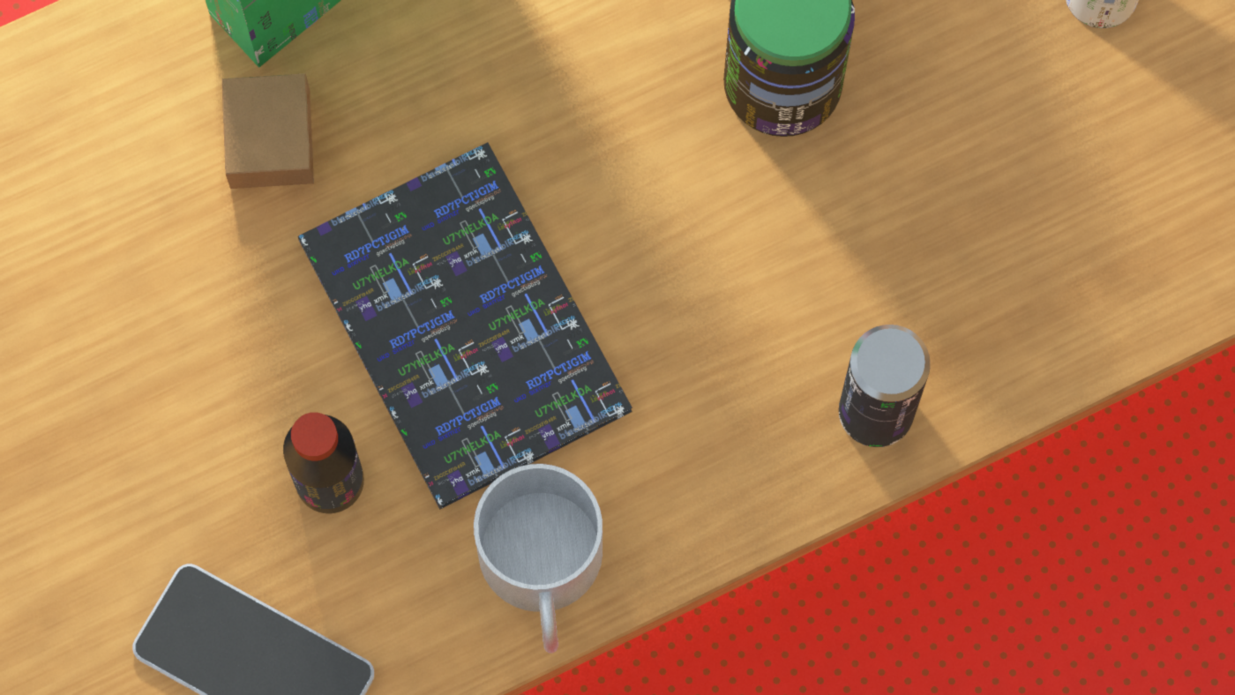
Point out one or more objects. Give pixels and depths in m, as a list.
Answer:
- can (883,385): 2.253 m
- mug (539,541): 2.357 m

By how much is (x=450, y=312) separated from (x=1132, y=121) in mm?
508

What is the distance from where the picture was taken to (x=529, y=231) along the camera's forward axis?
241.0 centimetres

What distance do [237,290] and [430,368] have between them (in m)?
0.151

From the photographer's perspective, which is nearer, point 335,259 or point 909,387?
point 909,387

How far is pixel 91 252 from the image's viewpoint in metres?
2.418

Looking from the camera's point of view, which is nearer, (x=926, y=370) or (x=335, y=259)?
(x=926, y=370)

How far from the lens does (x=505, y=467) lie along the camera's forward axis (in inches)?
93.05

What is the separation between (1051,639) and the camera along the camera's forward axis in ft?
9.722

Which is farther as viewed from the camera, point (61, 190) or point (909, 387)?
point (61, 190)

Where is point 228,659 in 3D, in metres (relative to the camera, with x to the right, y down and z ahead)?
(-0.266, 0.213, 2.330)

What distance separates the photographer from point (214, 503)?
2369 mm

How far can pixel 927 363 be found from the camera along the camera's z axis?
2259mm

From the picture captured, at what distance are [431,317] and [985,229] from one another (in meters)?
0.398

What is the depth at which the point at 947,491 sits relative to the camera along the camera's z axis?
2.999 metres

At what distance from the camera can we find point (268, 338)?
2.401 m

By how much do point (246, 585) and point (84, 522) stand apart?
4.81 inches

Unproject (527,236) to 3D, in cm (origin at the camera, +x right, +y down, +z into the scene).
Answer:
(-6.4, -7.8, 240.9)
